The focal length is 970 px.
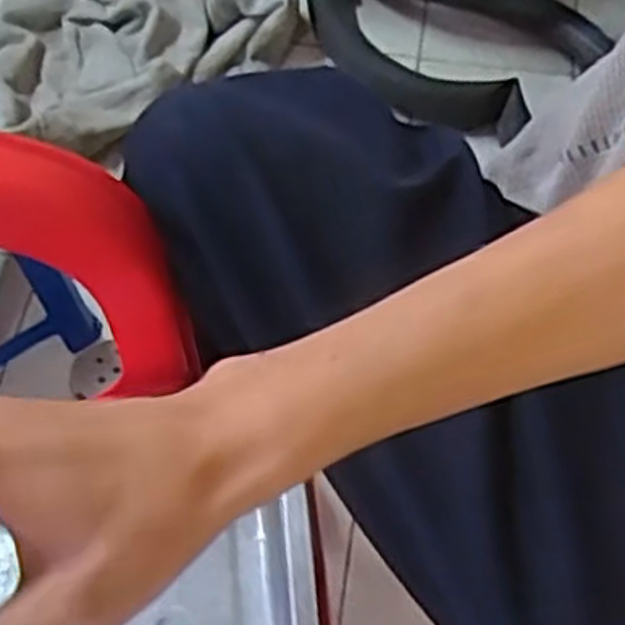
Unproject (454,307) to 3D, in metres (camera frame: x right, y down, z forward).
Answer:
(0.046, -0.001, 0.323)

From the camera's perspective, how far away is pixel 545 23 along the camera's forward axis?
1.356 m

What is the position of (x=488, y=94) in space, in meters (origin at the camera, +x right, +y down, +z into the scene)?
(0.217, -0.269, 1.270)

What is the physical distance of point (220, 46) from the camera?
1323mm

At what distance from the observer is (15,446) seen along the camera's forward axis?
0.254 meters

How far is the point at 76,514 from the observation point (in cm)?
25.4

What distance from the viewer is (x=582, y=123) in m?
1.084

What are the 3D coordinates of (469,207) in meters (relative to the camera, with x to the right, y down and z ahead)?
(0.077, -0.051, 0.501)

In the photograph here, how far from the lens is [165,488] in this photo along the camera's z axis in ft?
0.856

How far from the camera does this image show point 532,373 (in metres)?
0.346

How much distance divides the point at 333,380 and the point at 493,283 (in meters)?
0.067

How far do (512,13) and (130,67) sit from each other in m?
0.511

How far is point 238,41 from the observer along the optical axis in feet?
4.348

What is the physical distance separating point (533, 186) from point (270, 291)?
781 mm

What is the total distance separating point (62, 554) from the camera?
0.829 ft
